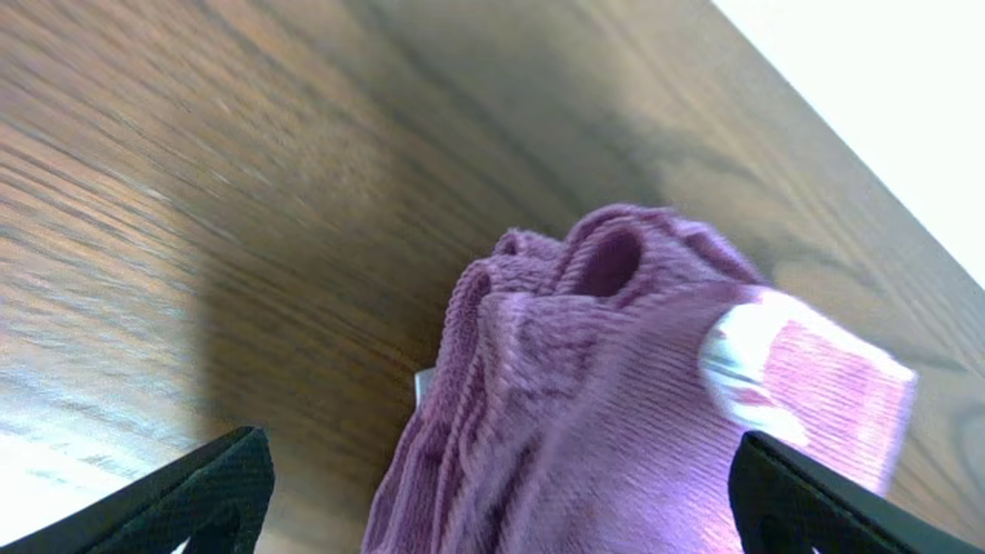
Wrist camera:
The three-part move needed to put the fingertips on the cloth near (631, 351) is 3 cm to the right, 0 cm up and 3 cm forward.
